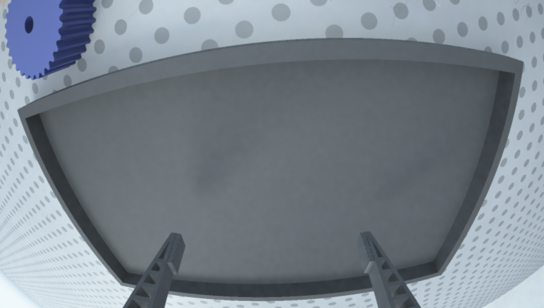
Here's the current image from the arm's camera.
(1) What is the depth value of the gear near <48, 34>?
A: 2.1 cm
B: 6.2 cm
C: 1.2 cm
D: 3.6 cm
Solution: B
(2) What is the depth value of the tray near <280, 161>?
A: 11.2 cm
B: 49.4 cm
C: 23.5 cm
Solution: A
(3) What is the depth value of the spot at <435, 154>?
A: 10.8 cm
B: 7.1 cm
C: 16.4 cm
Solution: A
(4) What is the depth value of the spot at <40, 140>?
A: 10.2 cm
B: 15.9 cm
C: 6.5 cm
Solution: A
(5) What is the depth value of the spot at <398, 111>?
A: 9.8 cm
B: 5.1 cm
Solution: A
